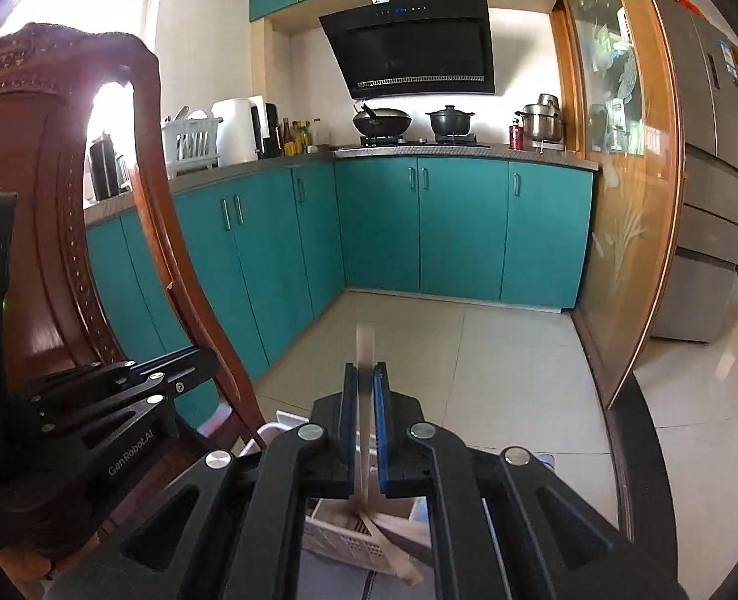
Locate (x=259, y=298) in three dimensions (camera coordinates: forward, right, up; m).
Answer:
(1.055, -0.397, 0.004)

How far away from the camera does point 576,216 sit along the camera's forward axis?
1137 mm

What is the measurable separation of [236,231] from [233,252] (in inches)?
2.74

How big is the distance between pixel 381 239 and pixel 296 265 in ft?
1.669

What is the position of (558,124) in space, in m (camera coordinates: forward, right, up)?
(1.243, 1.068, 0.979)

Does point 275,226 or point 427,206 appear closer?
point 275,226

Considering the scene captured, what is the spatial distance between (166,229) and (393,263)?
1.390 meters

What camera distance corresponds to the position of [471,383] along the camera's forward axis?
1.063 metres

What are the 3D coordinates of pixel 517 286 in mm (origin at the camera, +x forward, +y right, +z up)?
(1413, 757, 68)

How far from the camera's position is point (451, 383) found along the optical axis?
3.527 ft

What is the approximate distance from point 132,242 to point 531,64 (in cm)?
215.1

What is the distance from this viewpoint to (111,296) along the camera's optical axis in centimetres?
50.6

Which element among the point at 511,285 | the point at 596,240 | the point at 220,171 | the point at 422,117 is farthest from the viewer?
the point at 422,117

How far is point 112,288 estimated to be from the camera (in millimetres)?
506

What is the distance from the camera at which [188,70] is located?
0.968m

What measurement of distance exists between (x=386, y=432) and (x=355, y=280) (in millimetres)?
1655

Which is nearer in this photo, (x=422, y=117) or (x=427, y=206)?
(x=427, y=206)

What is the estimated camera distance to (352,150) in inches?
53.81

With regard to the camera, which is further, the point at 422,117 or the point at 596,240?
the point at 422,117

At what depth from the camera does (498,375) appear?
1.075 m

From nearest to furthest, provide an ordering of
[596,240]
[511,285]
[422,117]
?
[596,240], [511,285], [422,117]

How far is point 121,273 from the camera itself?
52.8 cm

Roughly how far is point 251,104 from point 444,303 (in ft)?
4.342
